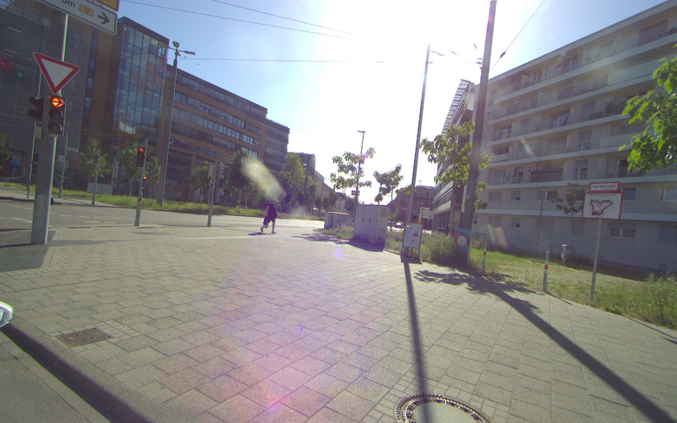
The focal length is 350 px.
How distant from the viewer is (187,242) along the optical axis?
34.7ft

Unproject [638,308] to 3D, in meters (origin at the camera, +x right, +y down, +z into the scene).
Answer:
(5.92, 1.68, 6.90)

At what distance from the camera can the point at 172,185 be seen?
73450mm

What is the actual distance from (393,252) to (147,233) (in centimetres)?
918

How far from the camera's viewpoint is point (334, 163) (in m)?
24.2

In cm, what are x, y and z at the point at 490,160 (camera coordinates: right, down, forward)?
(628, -241, 1449)

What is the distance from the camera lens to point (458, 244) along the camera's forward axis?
39.7 feet

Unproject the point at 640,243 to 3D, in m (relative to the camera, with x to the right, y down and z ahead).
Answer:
(25.27, 1.84, 29.21)

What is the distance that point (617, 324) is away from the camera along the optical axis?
595 centimetres

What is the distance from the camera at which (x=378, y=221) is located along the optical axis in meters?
16.6

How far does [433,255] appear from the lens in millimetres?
12670

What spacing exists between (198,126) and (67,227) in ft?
235

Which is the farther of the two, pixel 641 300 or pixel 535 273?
pixel 535 273

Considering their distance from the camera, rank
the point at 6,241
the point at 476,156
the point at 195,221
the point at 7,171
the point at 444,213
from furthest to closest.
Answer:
the point at 444,213
the point at 7,171
the point at 195,221
the point at 476,156
the point at 6,241

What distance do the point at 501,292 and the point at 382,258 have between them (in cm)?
465

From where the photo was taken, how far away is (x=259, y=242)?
42.6 feet

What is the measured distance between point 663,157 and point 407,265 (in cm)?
651

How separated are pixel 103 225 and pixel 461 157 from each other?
14399mm

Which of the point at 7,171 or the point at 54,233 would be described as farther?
the point at 7,171

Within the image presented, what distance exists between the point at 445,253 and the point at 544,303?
207 inches

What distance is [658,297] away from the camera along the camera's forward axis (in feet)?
25.4

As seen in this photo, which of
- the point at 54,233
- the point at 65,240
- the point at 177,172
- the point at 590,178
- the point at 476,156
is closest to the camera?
the point at 65,240

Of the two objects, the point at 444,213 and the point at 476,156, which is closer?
the point at 476,156
